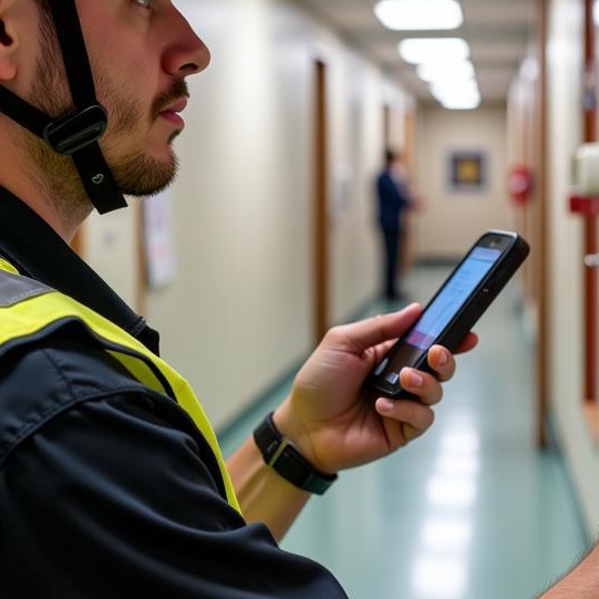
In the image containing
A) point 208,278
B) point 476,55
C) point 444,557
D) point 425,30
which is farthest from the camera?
point 476,55

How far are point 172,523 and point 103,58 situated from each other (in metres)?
0.45

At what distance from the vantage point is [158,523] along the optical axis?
75 centimetres

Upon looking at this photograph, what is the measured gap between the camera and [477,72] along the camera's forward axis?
12.4 m

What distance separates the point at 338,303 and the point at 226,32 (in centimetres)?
417

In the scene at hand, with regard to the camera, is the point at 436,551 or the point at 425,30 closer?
the point at 436,551

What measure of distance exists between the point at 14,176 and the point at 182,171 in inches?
157

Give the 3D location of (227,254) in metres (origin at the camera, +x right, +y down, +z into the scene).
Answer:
(-0.37, -0.23, 5.93)

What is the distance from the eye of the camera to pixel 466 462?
5481mm

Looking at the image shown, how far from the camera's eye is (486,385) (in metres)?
7.47

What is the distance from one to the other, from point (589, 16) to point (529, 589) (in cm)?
230

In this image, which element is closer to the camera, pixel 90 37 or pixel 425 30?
pixel 90 37

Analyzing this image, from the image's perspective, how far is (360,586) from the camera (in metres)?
3.81

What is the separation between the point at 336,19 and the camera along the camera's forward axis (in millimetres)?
8789

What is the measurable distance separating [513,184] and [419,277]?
247 inches

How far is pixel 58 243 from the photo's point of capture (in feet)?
3.31

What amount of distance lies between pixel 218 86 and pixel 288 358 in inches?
97.4

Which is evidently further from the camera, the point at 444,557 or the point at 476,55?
the point at 476,55

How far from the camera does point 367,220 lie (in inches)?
453

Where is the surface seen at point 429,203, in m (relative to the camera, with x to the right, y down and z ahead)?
(2.04, -1.52, 18.02)

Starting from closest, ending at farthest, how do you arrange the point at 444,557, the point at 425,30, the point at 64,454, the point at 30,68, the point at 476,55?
the point at 64,454, the point at 30,68, the point at 444,557, the point at 425,30, the point at 476,55

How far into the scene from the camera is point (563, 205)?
5874 millimetres

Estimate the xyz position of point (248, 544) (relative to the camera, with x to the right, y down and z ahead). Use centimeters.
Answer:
(-3, 16, 78)
